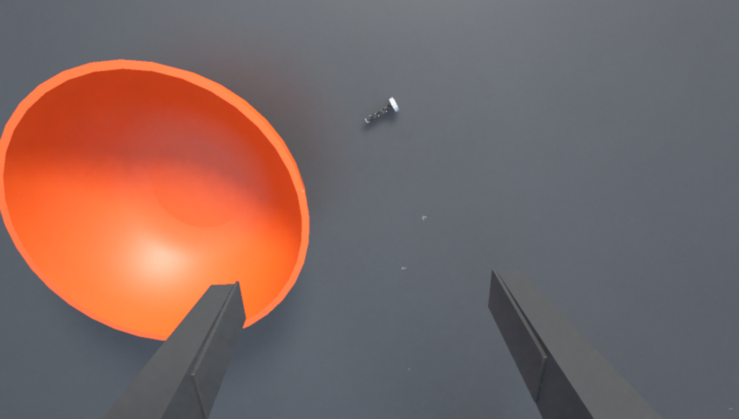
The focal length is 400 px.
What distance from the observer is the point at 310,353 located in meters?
0.259

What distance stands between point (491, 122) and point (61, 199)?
0.211 metres

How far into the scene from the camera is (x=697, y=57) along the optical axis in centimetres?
19.5

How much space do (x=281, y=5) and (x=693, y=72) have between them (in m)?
0.203

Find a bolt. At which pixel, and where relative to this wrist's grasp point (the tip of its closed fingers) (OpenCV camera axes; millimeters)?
[383, 110], offset (8, -71, 91)

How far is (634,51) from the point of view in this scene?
0.635 ft

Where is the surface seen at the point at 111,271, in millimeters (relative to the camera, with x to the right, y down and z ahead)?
(-129, 31, 200)

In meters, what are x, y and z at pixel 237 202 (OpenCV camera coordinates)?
(-0.071, -0.004, 0.213)

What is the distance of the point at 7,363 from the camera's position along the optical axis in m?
0.256

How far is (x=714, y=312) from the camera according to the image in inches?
10.03

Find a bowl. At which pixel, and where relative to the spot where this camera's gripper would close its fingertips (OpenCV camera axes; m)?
(150, 195), offset (-0.115, -0.030, 0.105)

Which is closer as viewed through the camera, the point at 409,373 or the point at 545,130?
the point at 545,130

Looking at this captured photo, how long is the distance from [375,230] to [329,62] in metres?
0.093

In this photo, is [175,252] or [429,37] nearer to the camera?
[429,37]

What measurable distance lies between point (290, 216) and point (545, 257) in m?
0.151

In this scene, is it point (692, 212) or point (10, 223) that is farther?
point (692, 212)

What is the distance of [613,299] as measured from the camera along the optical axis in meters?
0.249

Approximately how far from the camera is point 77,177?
0.189m

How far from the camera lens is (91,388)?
266 mm
